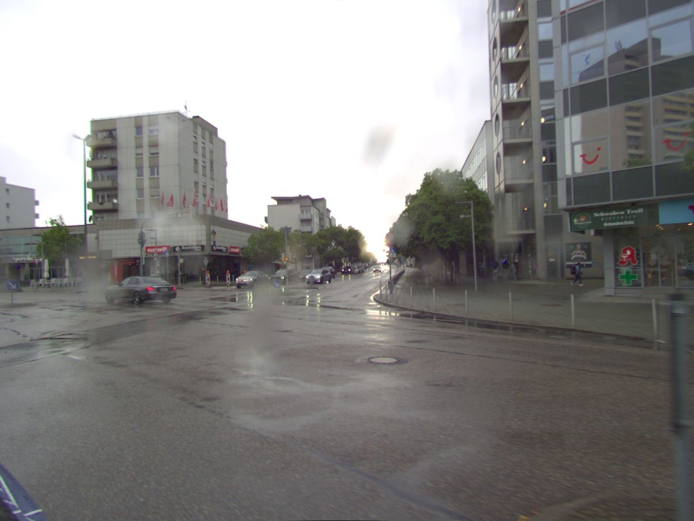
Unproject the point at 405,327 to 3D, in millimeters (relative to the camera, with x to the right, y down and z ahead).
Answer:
(1825, 2019, 13492)

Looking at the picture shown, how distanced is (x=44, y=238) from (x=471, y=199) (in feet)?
169

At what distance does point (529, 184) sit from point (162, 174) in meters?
48.5

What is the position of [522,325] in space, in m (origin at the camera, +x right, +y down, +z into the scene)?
(5.67, 2.04, 14.04)

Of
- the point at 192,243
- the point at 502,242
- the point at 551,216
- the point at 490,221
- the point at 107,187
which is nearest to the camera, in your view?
the point at 551,216

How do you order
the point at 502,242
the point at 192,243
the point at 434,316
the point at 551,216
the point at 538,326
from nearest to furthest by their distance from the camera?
1. the point at 538,326
2. the point at 434,316
3. the point at 551,216
4. the point at 502,242
5. the point at 192,243

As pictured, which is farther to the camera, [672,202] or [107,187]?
[107,187]

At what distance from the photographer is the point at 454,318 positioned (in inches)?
643

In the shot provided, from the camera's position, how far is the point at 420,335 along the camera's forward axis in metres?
11.3

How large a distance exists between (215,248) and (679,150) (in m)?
45.7

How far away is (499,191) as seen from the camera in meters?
40.4

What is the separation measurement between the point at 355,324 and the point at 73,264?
5874 centimetres

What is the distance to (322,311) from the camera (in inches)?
755

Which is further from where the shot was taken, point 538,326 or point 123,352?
point 123,352

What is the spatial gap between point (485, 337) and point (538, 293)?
1856 cm

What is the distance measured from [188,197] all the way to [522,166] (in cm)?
4547

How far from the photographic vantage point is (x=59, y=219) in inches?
2175

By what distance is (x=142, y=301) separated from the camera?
21.8m

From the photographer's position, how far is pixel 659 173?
18830mm

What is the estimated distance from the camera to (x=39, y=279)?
5185 centimetres

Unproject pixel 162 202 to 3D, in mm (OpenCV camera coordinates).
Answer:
(-26325, -7991, 61139)

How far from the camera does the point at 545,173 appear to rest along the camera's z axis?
1475 inches

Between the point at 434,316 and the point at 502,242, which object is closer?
the point at 434,316
